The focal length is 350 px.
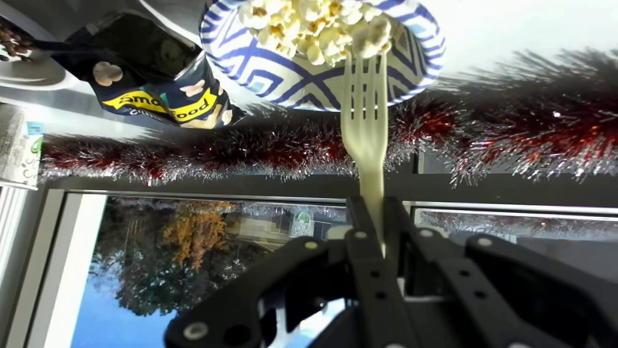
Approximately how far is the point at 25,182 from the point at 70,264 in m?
1.046

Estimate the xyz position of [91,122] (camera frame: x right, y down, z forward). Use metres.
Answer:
(-0.353, -0.087, 0.572)

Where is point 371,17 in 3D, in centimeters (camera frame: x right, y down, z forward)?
(3.3, -8.7, 19.4)

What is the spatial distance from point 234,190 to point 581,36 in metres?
0.657

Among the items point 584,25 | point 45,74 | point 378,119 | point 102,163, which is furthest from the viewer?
point 102,163

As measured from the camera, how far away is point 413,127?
35.1cm

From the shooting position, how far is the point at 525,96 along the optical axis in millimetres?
317

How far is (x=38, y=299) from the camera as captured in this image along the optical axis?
50.40 inches

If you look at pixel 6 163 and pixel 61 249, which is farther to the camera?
pixel 61 249

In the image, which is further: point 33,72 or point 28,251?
point 28,251

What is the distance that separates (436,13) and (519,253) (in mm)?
170

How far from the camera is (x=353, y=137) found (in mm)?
168

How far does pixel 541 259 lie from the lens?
0.110 m

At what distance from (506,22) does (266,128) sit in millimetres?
318

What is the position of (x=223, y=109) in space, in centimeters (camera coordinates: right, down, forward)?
(-8.5, -6.5, 34.7)

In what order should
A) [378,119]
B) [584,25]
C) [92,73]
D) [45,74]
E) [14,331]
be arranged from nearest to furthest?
[378,119] → [584,25] → [92,73] → [45,74] → [14,331]

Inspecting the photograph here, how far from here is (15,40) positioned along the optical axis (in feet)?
1.049

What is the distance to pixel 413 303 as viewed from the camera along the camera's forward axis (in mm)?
94

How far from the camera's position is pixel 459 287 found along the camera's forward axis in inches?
3.60

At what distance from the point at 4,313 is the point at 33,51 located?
1.280m

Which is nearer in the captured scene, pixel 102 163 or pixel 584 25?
pixel 584 25

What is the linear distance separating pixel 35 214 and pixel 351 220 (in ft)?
5.072

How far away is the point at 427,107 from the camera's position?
346 mm
